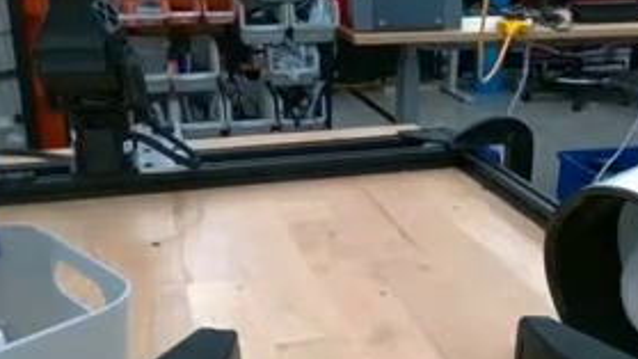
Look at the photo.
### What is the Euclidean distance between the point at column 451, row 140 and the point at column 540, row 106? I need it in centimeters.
309 centimeters.

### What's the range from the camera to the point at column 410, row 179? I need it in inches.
29 inches.

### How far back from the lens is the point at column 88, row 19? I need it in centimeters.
65 centimeters.

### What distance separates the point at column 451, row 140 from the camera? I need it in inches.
31 inches.

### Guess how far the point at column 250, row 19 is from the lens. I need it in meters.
2.13 meters.

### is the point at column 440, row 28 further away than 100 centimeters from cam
Yes.

